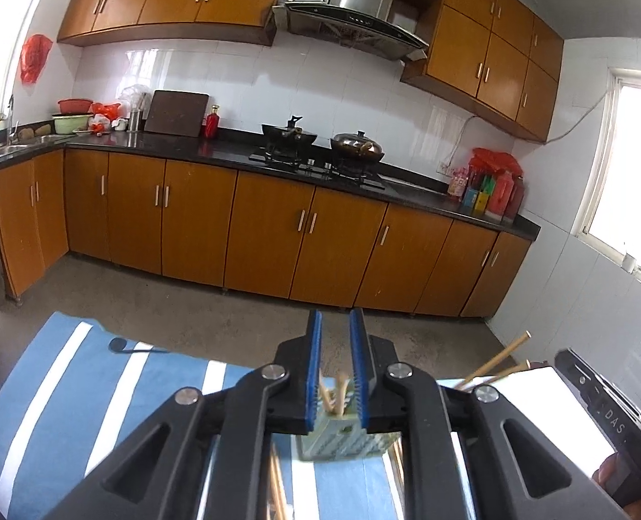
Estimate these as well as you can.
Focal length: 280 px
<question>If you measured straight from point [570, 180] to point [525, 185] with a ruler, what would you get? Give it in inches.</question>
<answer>Approx. 17.0 in.</answer>
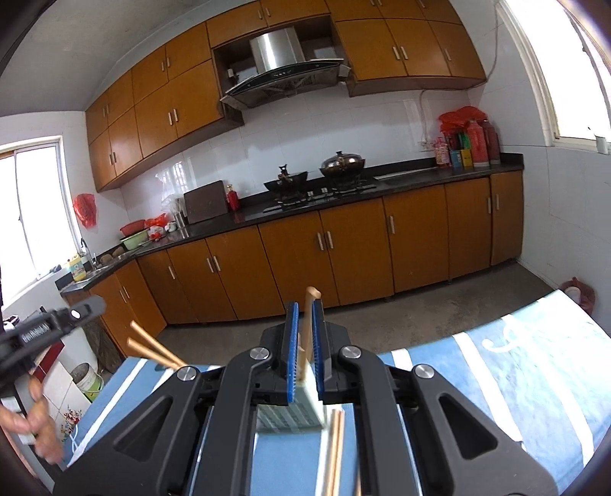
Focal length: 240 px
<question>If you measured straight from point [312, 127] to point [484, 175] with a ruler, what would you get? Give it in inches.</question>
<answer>Approx. 50.8 in.</answer>
